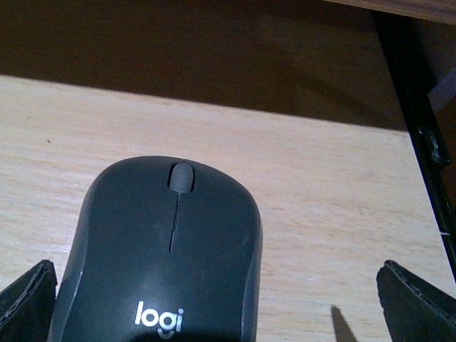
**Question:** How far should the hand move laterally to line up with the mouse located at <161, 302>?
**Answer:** 1.2 centimetres left

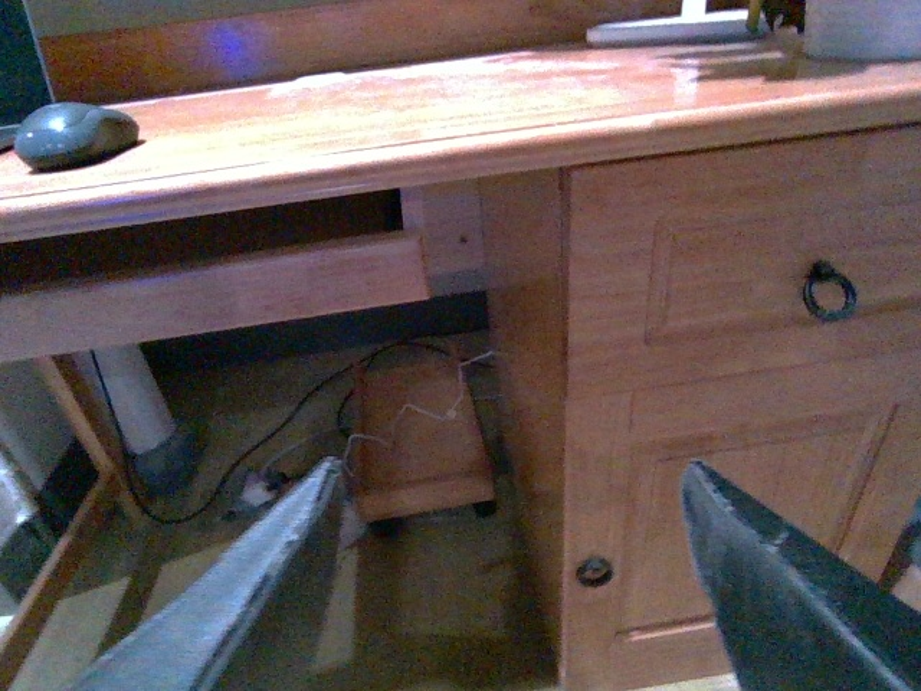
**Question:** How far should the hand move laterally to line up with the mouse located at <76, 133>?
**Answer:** 27.4 centimetres left

